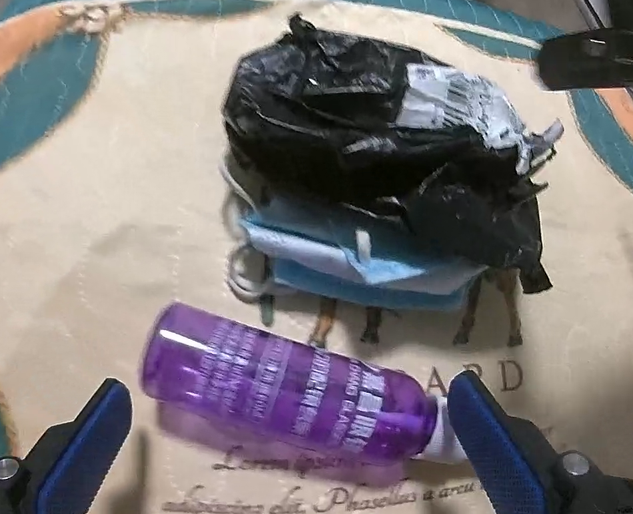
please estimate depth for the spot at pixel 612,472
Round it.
13 centimeters

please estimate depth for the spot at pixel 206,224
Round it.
16 centimeters

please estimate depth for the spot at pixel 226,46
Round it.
20 centimeters

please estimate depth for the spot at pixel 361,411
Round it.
11 centimeters

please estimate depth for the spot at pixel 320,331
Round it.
15 centimeters

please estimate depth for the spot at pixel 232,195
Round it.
16 centimeters

